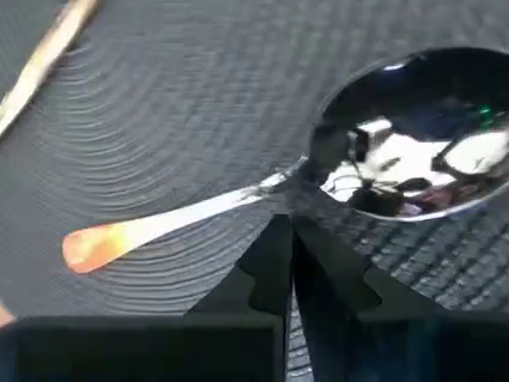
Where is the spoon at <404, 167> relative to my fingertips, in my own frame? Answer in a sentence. To bring the fingertips to the spoon at <404, 167>, the gripper must move 0.9 inches to the right, 1.0 inches up and 0.5 inches back.
